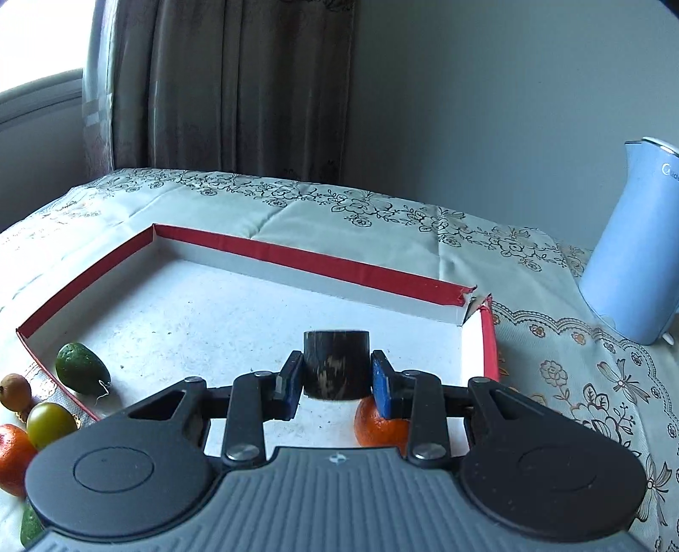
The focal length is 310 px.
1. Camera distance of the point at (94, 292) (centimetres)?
22.3 cm
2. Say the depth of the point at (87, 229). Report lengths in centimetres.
33.8 cm
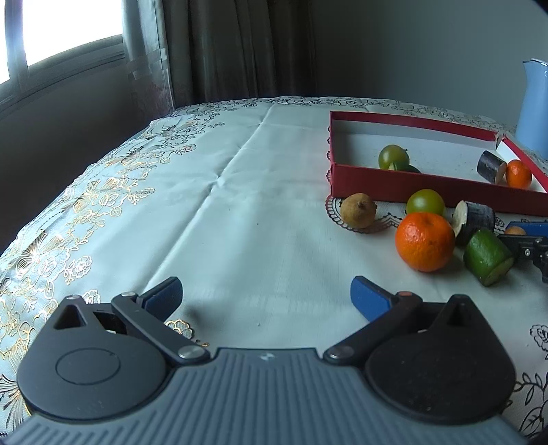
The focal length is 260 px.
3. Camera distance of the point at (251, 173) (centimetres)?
28.4 cm
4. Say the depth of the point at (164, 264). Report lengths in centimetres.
18.4 cm
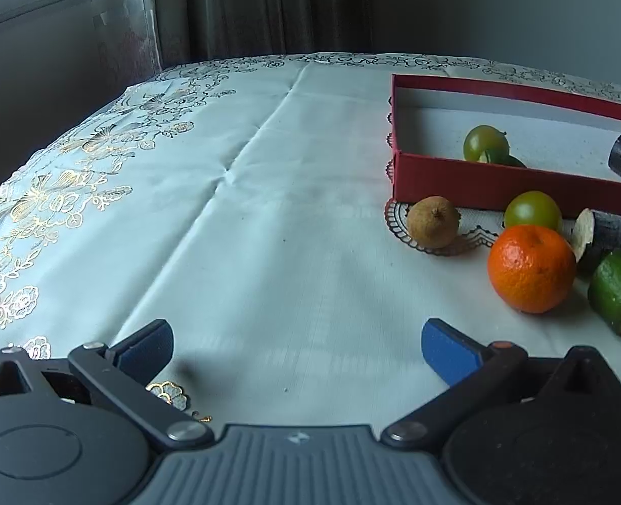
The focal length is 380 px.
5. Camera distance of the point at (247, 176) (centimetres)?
27.0 cm
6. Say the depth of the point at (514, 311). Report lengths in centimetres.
16.2 cm
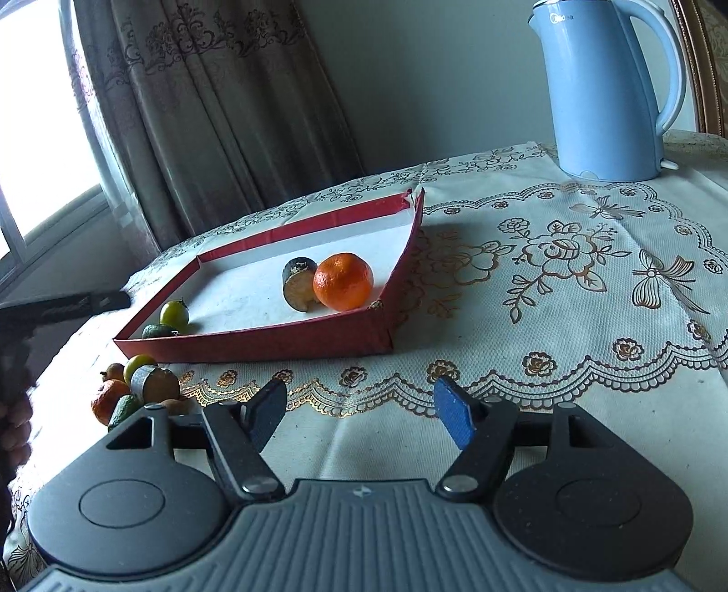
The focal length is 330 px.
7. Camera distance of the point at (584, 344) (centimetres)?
15.3 cm
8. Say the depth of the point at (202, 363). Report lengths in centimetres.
26.7 cm
